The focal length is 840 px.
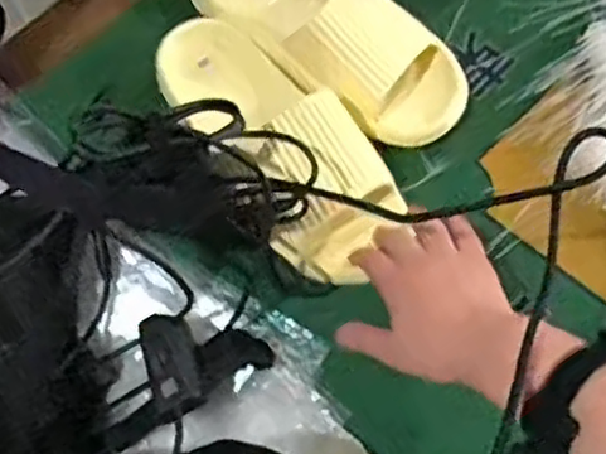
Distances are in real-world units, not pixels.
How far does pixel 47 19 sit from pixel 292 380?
0.415 metres

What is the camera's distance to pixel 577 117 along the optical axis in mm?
676

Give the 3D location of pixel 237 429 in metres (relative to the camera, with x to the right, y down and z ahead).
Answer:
(-0.044, 0.135, 0.554)

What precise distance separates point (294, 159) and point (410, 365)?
0.601 feet

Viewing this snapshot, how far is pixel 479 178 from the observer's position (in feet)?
2.213

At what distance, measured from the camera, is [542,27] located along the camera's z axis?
736mm

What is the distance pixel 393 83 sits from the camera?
690 millimetres

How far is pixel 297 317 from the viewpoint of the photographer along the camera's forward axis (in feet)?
2.033

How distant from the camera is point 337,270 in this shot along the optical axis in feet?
2.062

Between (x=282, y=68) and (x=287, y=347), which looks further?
(x=282, y=68)

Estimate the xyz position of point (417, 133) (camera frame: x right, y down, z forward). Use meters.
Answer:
(0.092, -0.075, 0.682)

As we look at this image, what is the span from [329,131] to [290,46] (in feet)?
0.332

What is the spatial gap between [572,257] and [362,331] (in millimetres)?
188

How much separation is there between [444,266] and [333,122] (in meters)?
0.149

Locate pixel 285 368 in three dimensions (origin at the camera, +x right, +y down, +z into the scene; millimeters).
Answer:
(-12, 101, 592)

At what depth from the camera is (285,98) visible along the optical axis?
2.298 feet

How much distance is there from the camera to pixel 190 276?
618mm

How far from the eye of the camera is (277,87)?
2.303ft

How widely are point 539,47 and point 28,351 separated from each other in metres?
0.481
